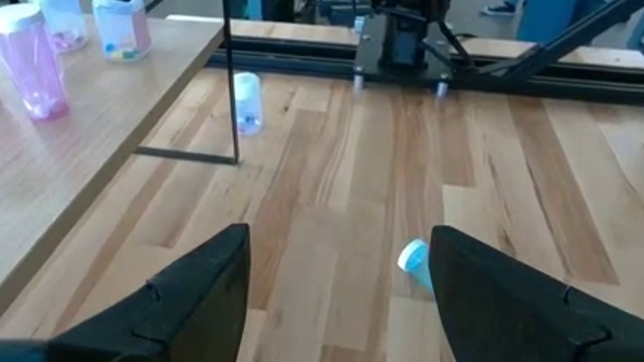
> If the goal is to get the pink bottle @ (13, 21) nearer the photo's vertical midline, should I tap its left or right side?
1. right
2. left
2
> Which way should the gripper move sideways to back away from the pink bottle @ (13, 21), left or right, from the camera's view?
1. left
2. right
2
